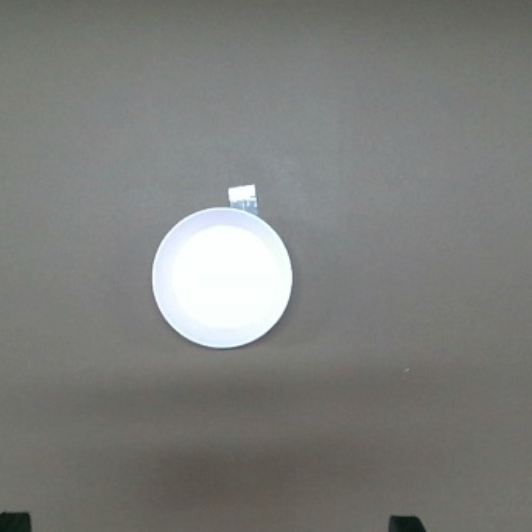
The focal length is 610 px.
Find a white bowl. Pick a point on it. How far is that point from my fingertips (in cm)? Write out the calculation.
Where the fingertips would meet: pixel (212, 527), depth: about 16.4 cm
White bowl: pixel (223, 277), depth: about 55.4 cm
Forward = object depth - fingertip depth = 55.4 - 16.4 = 39.0 cm
Right of the fingertips: about -1.5 cm
Down from the fingertips: about -8.2 cm
Distance = sqrt(forward^2 + right^2 + down^2) = sqrt(39.0^2 + (-1.5)^2 + (-8.2)^2) = 39.9 cm
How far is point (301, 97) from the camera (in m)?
0.543
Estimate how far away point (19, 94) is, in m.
0.544
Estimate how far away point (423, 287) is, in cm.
55.6
